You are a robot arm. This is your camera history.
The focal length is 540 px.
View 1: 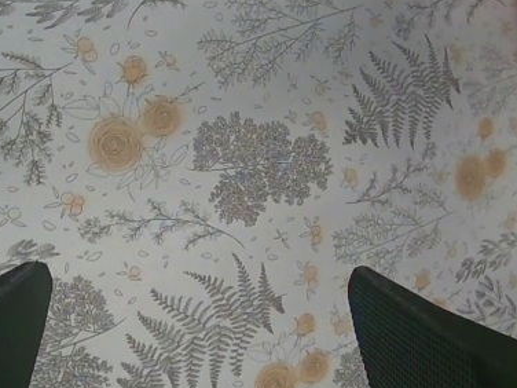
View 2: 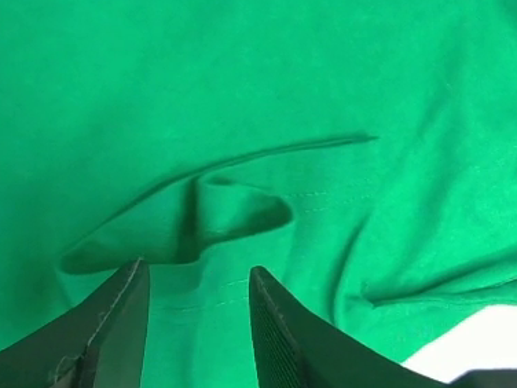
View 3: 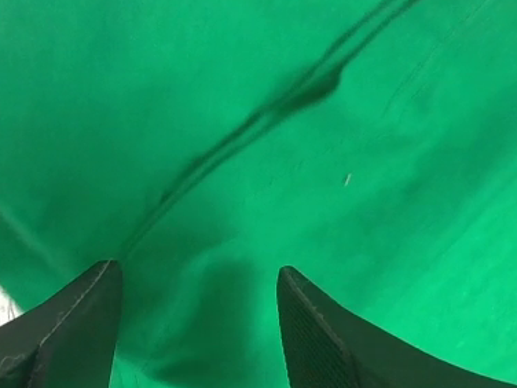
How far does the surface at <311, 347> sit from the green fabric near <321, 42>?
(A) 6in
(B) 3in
(B) 3in
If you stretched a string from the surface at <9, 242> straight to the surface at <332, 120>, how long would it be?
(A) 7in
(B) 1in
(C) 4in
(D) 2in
(C) 4in
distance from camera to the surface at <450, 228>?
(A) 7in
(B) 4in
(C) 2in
(A) 7in
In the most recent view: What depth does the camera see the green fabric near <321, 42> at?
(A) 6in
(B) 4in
(A) 6in
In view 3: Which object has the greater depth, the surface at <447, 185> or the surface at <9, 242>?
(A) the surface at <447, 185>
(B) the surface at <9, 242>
(A) the surface at <447, 185>
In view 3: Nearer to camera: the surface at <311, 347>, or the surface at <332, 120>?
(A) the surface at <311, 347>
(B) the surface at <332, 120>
(A) the surface at <311, 347>
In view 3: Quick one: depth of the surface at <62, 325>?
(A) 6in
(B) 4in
(B) 4in
